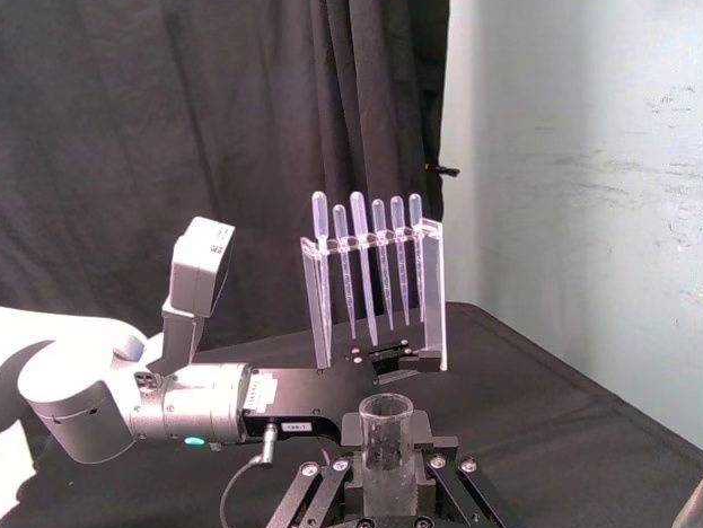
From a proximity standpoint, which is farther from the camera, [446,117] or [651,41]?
[446,117]

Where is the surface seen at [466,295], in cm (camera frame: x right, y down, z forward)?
(35.8, 9.6, 137.4)

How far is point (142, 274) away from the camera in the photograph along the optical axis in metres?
1.133

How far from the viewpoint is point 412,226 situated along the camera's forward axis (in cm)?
52.9

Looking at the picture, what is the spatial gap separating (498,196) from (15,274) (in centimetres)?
120.5

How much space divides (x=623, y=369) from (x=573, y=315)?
143 mm

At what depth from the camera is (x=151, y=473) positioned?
436mm

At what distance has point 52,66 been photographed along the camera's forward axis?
0.989 metres

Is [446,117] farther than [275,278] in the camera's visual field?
Yes

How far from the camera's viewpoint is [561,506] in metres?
0.347

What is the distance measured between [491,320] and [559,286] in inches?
13.79

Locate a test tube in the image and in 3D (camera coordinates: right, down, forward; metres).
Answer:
(386, 438), at (0.011, 0.056, 0.141)

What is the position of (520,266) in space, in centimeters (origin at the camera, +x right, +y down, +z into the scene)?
(40.8, 0.7, 106.2)

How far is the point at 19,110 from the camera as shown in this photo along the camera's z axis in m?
1.004

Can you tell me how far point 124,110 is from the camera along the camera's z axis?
40.50 inches

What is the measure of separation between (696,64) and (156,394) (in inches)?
29.54

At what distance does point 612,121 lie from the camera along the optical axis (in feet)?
2.401
